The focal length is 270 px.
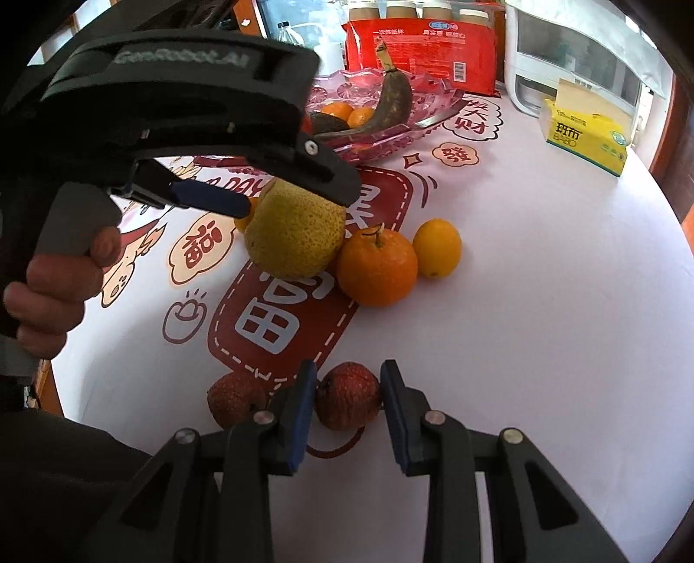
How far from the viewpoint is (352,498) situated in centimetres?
10.4

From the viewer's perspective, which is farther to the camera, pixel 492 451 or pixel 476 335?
pixel 476 335

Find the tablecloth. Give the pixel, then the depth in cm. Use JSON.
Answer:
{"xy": [542, 325], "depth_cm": 13.1}

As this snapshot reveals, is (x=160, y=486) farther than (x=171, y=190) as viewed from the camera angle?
No

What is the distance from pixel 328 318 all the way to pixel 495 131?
327mm

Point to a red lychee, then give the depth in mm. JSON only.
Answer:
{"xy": [347, 401], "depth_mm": 105}

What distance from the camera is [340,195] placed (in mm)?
103

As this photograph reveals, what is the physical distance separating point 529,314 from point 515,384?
0.046 m

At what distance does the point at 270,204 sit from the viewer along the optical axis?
0.125 m

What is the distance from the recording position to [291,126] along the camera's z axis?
0.196 ft

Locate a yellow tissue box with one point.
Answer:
(586, 130)

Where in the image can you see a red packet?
[421,48]

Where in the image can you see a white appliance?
[564, 65]

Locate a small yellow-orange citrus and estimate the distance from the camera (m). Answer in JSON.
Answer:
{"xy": [437, 248], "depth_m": 0.140}

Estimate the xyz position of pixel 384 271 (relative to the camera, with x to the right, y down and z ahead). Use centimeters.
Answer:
(1.8, -1.3, 13.0)

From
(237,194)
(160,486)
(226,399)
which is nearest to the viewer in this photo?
(160,486)

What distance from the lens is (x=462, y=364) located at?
131 mm

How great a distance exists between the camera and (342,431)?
4.83 inches

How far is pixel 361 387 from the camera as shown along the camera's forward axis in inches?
4.23

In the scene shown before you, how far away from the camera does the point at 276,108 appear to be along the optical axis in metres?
0.051

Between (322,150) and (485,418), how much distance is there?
0.143 meters

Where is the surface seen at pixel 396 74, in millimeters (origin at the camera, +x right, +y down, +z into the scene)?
(48, -221, 189)

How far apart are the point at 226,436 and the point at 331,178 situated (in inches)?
3.89
